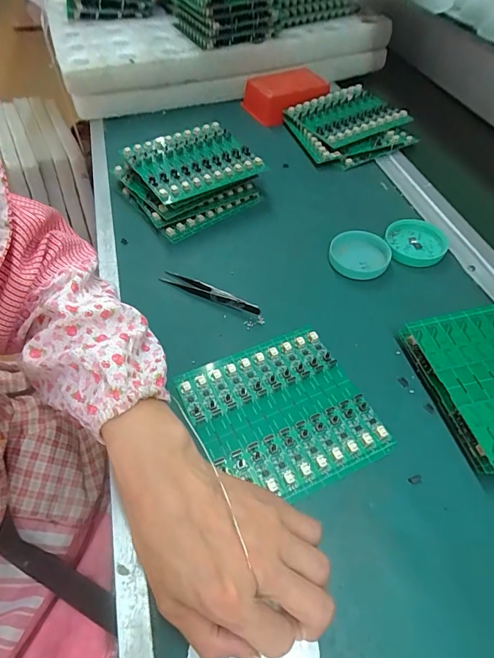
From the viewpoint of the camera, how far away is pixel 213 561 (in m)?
0.207

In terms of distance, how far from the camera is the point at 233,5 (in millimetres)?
659

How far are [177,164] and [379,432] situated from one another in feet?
1.242

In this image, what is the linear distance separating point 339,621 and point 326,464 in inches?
3.85

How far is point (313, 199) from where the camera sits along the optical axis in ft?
1.734

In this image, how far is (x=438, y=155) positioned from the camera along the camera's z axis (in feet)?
1.985

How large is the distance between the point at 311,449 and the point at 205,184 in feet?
1.049

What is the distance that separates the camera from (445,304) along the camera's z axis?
1.348 feet

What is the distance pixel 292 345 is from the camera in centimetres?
37.0

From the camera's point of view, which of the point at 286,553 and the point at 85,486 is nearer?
the point at 286,553

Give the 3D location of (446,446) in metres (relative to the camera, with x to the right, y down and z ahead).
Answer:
(0.158, 0.094, 0.315)

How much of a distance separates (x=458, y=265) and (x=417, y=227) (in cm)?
6.7

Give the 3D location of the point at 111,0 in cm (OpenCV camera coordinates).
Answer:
(-24.0, -58.0, 70.6)

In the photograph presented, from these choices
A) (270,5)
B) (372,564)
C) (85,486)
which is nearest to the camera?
(372,564)

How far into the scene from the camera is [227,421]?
1.060 feet

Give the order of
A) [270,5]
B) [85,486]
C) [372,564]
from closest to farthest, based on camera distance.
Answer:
[372,564] → [85,486] → [270,5]

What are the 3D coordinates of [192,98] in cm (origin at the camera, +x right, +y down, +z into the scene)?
(-9.4, -39.7, 68.9)

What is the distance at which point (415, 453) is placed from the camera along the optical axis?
313mm

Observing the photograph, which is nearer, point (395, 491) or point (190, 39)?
point (395, 491)

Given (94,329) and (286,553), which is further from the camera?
(94,329)

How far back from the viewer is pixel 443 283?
42.7 cm

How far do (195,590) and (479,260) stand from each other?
0.434 meters

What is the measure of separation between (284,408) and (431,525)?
0.439 feet
